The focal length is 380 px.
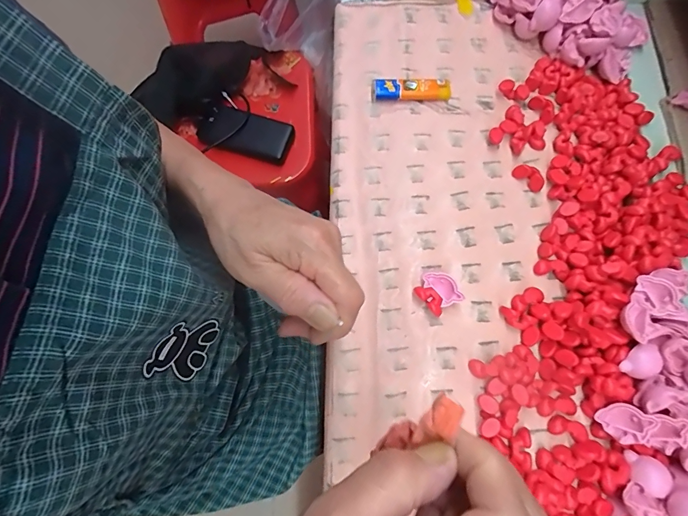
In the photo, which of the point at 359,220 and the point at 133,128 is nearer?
the point at 133,128

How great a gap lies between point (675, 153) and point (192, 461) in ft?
1.814

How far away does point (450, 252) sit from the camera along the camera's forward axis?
0.349 m

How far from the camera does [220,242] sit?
0.237 m

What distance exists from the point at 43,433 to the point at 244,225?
14.3 centimetres

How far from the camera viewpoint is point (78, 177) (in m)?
0.197

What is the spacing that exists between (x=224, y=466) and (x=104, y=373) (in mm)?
234

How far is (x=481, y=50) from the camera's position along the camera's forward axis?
42.1 cm

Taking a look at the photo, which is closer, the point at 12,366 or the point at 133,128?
the point at 12,366

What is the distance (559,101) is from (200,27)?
87.7 cm

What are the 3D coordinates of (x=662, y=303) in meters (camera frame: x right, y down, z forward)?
(0.259, 0.037, 0.305)

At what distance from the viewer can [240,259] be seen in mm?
231

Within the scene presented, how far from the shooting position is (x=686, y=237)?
0.346 meters

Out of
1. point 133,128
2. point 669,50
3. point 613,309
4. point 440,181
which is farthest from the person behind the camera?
point 669,50

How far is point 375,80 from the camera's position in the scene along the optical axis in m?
0.395

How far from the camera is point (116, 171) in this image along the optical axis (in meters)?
0.210

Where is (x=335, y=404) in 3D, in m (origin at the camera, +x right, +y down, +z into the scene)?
(-0.007, 0.123, 0.315)

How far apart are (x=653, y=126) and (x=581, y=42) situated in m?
0.115

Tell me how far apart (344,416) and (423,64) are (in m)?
0.365

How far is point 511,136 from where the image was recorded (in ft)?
1.248

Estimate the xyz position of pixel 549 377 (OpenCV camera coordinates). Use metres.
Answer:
(0.171, 0.099, 0.313)

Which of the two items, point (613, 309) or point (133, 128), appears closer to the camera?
point (133, 128)

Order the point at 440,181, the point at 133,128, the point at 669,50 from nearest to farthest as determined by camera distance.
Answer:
the point at 133,128 → the point at 440,181 → the point at 669,50
